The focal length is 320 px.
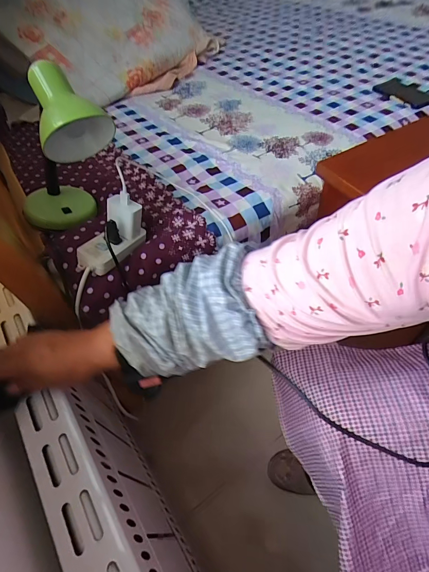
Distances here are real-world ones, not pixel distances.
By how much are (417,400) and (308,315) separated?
22.0 cm

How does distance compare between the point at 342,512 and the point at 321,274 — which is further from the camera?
the point at 342,512

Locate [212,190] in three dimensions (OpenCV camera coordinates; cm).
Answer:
(-0.4, -19.9, 67.2)

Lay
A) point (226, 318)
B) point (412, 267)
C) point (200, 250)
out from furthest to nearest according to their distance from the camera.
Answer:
point (200, 250)
point (226, 318)
point (412, 267)

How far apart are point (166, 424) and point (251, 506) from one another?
49.4 centimetres

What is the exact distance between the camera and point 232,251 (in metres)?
0.330

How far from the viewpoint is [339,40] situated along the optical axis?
4.025ft

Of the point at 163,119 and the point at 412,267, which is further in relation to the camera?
the point at 163,119

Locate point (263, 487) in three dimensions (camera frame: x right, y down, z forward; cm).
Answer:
(20.7, 84.9, 136.1)

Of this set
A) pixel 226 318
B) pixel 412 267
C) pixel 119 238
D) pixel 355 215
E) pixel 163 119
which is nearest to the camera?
pixel 412 267

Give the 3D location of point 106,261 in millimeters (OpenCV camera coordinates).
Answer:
(-169, -39, 506)

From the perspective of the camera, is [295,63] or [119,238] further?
[295,63]

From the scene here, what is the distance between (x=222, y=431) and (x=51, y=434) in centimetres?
111.1

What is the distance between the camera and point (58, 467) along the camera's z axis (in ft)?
1.163

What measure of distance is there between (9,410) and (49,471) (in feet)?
0.317

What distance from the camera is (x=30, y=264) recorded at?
1.447 feet

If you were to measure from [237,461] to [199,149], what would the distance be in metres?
1.229

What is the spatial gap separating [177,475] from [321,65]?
162.4cm

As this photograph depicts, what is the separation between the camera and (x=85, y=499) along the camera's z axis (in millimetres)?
335

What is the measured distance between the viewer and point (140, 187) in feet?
2.260

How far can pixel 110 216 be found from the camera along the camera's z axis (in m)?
0.527

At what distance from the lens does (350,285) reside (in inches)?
9.25

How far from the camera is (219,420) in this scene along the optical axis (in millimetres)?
1363
